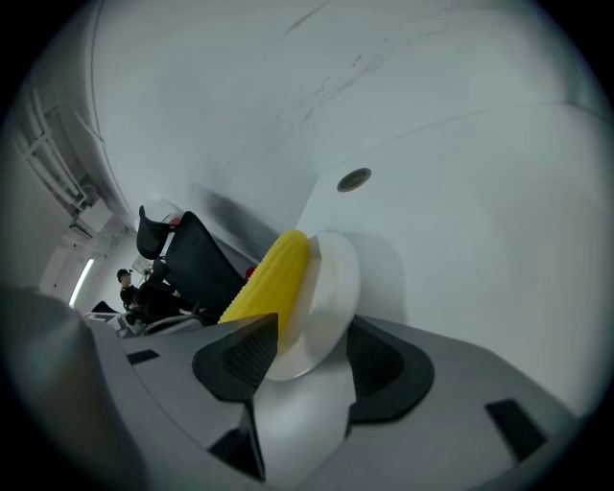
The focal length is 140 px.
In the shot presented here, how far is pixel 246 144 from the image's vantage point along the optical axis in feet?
1.182

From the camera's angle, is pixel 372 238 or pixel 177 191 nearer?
pixel 372 238

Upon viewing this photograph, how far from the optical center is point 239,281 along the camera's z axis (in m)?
0.670

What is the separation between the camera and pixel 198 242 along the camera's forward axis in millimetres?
598

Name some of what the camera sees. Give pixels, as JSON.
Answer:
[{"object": "corn", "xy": [273, 279]}, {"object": "plate", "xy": [331, 289]}]

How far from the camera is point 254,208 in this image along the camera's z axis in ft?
1.955

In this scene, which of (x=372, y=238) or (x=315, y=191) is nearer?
(x=372, y=238)

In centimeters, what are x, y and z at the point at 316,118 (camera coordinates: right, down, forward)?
(2.1, -28.7, 26.7)

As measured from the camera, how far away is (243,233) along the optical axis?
81.1 cm

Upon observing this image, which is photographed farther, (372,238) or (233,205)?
(233,205)

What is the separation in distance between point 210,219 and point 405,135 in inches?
38.79

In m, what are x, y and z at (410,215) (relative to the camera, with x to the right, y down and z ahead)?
(0.113, -0.032, 0.138)

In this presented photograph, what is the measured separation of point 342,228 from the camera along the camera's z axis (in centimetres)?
19.9

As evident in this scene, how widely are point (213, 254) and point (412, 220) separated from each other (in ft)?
2.417

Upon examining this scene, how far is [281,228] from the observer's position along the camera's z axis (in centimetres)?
66.0

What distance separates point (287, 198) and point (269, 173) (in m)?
0.107

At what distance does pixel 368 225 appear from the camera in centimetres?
17.0

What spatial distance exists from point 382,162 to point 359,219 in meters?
0.143
